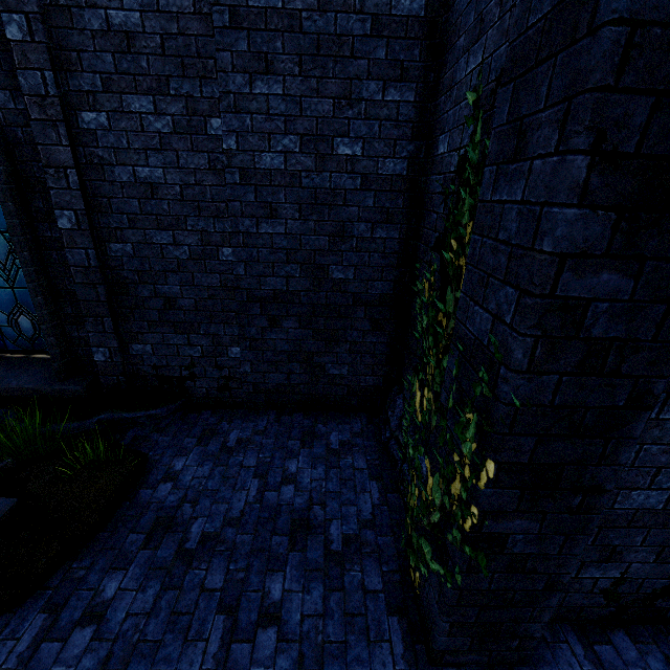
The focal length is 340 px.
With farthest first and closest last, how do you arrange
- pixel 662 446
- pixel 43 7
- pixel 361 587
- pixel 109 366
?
pixel 109 366
pixel 43 7
pixel 361 587
pixel 662 446

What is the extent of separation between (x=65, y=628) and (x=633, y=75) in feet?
16.2

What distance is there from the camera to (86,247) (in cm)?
447

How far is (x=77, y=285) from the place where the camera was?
4668 millimetres

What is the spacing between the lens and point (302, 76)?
12.6ft

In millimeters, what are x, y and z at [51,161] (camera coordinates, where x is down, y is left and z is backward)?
(-2103, 3437, -4066)

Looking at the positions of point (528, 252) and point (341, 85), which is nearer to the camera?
point (528, 252)

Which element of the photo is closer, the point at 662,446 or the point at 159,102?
the point at 662,446

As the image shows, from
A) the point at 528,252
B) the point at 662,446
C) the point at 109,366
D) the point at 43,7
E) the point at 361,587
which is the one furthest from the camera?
the point at 109,366

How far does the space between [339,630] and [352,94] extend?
5406 mm

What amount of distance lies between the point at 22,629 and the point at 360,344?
444cm

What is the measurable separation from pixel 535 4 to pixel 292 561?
14.4 feet

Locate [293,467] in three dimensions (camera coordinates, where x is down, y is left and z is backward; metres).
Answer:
(1.77, 0.55, -4.48)

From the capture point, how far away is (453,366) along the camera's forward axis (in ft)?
7.60

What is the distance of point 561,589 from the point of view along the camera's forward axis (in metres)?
2.28

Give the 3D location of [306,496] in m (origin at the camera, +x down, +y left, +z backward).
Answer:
(1.96, 0.35, -4.06)

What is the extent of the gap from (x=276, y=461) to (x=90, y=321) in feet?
11.1

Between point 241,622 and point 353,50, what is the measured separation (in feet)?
19.0

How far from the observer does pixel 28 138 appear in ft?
13.2

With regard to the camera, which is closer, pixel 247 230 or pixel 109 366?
pixel 247 230

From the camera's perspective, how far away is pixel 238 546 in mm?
3459

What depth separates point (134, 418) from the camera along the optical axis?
197 inches

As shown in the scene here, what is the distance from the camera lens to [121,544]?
3432mm
